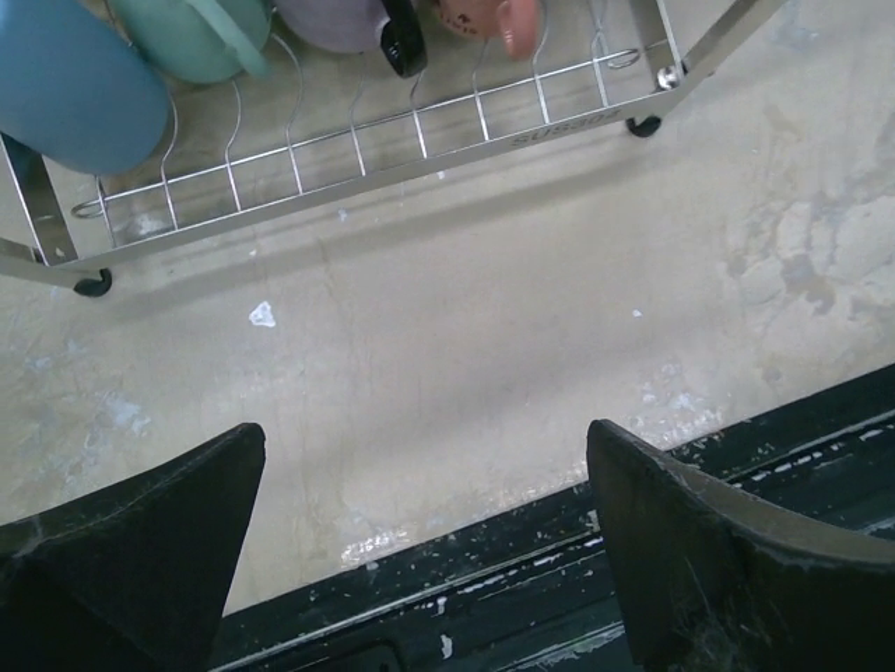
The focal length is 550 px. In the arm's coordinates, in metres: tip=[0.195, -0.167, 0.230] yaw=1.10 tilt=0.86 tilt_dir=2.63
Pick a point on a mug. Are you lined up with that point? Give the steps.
Mug: pixel (200, 41)
Spot straight below the gripper: (421, 388)
Gap right in the image: about -0.118 m
Gap up in the image: about 0.187 m
Image right, in the arm's axes = (cos(yaw), sin(yaw)) = (cos(1.10), sin(1.10)) = (0.454, 0.891)
Image up, in the arm's axes = (-sin(yaw), cos(yaw)) = (-0.891, 0.454)
Move = gap right * image right + gap up * image up = -0.118 * (0.454, 0.891) + 0.187 * (-0.891, 0.454) = (-0.220, -0.020) m
Target = tip + move = (0.195, -0.167) + (-0.220, -0.020) = (-0.025, -0.187) m
Distance to move = sqrt((-0.220)^2 + (-0.020)^2) = 0.221 m
Lined up (within 0.02 m)? 0.221 >= 0.02, so no
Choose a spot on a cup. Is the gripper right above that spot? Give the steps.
Cup: pixel (508, 20)
Spot straight below the gripper: (421, 388)
Gap right in the image: about 0.044 m
Gap up in the image: about 0.195 m
Image right, in the arm's axes = (cos(yaw), sin(yaw)) = (cos(1.10), sin(1.10)) = (0.454, 0.891)
Image up, in the arm's axes = (-sin(yaw), cos(yaw)) = (-0.891, 0.454)
Move = gap right * image right + gap up * image up = 0.044 * (0.454, 0.891) + 0.195 * (-0.891, 0.454) = (-0.154, 0.128) m
Target = tip + move = (0.195, -0.167) + (-0.154, 0.128) = (0.041, -0.039) m
Distance to move = sqrt((-0.154)^2 + 0.128^2) = 0.200 m
Lined up (within 0.02 m)? 0.200 >= 0.02, so no
